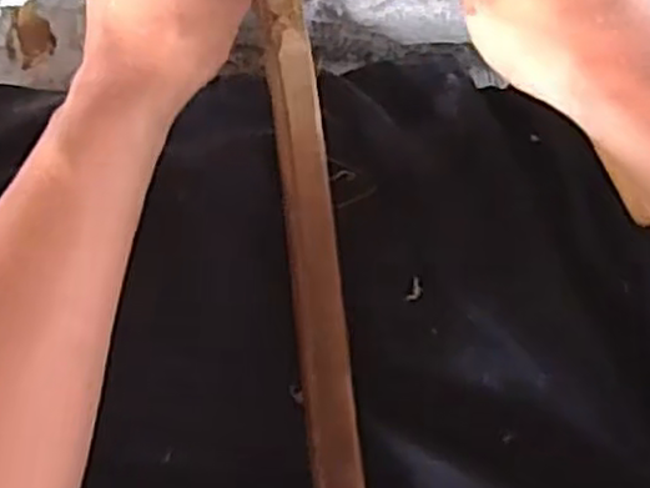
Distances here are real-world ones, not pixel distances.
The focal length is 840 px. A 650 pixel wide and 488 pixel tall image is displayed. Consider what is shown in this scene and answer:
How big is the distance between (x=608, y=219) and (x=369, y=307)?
0.397 ft

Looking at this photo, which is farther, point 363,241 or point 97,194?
point 363,241

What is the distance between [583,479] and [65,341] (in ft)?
0.755

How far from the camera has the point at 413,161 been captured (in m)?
0.433

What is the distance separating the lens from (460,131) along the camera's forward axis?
43.2 centimetres

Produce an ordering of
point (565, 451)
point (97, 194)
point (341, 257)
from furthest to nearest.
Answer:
point (341, 257) → point (565, 451) → point (97, 194)

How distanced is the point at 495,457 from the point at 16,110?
27.5 centimetres

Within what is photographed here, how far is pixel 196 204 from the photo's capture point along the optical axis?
401mm

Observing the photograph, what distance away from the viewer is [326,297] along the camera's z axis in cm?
41.3

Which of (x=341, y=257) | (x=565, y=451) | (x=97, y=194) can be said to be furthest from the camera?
(x=341, y=257)

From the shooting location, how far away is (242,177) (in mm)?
418

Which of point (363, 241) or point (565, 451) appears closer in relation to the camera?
point (565, 451)

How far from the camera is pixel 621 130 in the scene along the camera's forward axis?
0.313 m

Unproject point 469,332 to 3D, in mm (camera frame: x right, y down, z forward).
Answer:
(69, 41, 412)

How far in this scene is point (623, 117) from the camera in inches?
12.28

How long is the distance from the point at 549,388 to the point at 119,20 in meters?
0.254

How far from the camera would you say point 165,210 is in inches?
15.44

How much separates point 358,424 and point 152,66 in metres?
0.193

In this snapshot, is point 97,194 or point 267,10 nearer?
point 97,194

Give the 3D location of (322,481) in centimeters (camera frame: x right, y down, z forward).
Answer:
(-0.1, 10.7, 39.9)

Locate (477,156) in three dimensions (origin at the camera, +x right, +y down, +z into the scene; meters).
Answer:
(0.077, -0.045, 0.425)

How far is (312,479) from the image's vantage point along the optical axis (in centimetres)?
40.0

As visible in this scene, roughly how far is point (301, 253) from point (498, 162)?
0.356 feet
